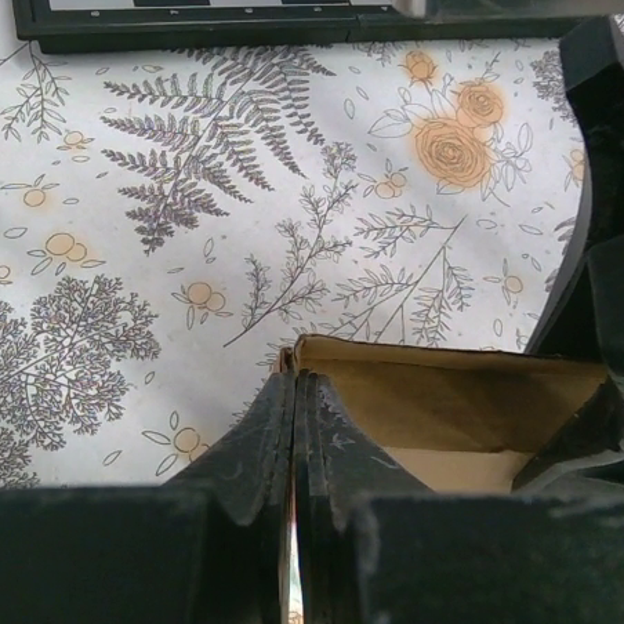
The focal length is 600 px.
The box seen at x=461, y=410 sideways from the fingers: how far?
right 4.2 cm
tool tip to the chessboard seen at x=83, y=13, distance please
21.3 cm
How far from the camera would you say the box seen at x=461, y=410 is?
15.7 cm
